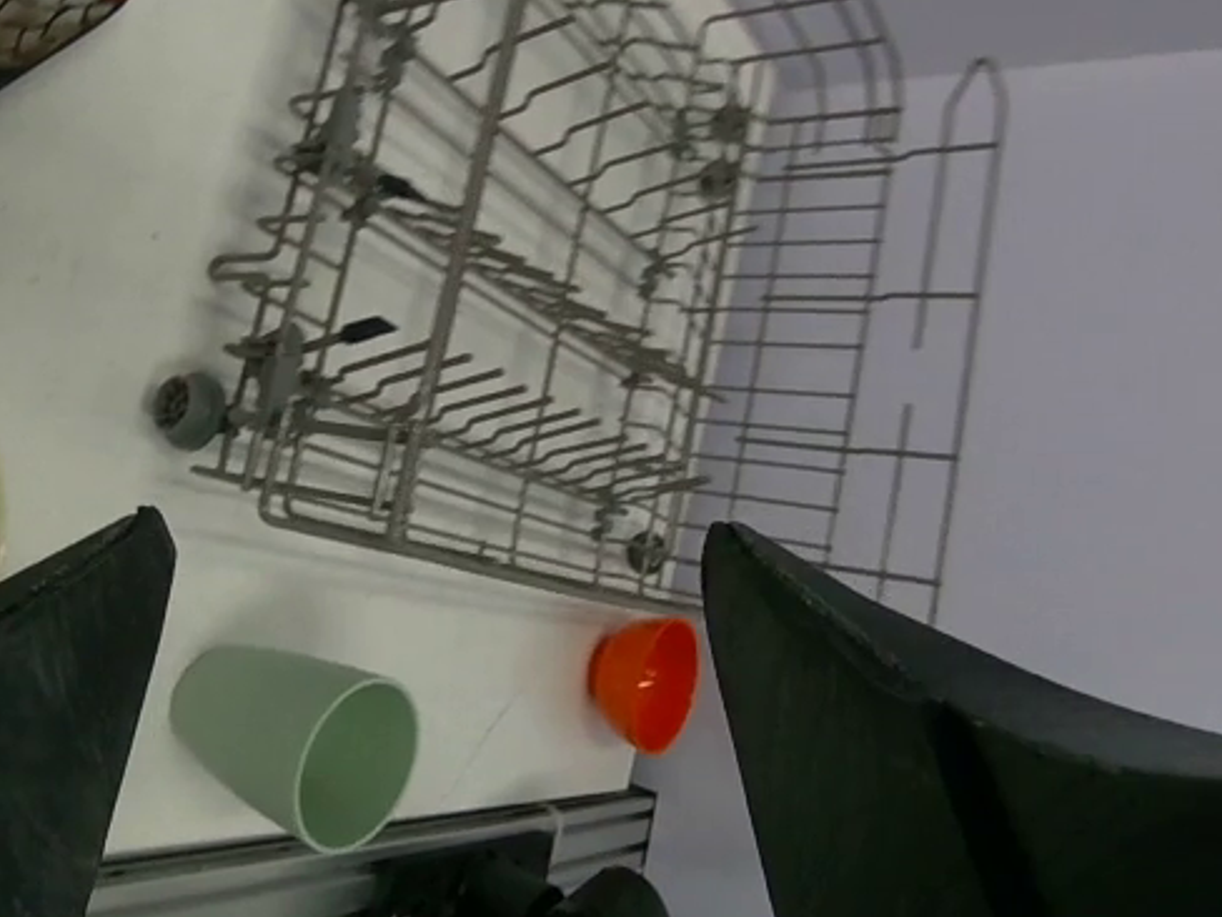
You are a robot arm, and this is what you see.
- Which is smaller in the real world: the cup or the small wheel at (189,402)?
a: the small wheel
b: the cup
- a
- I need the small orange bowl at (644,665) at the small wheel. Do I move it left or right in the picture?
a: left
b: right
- a
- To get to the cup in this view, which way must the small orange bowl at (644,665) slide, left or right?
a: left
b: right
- a
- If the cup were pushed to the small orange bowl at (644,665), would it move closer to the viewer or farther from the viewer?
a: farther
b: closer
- a
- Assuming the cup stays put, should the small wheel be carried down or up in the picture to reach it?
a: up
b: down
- b
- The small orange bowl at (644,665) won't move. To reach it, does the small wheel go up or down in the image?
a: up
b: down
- b
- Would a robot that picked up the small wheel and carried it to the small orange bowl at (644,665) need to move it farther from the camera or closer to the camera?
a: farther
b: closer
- a
